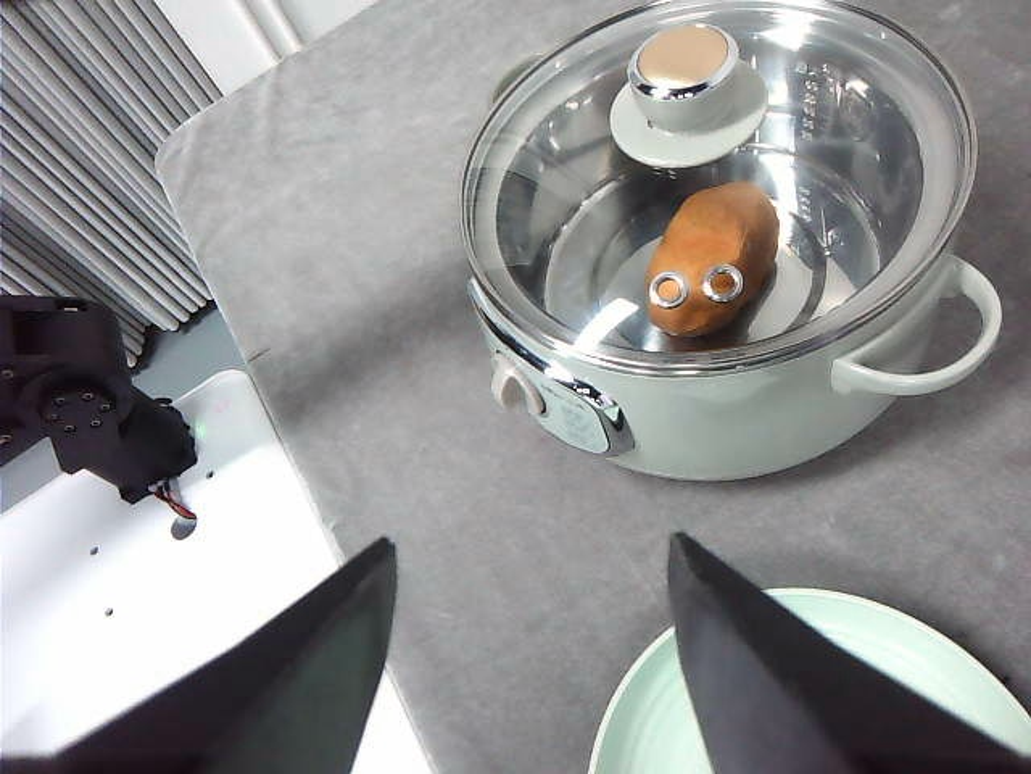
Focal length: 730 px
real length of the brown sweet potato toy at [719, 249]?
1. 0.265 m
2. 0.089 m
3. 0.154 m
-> 2
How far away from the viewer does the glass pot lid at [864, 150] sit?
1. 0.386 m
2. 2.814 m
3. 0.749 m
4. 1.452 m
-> 1
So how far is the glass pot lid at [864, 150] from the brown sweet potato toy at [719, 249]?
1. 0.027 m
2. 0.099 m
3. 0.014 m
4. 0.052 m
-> 2
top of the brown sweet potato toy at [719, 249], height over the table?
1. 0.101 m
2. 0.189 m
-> 1
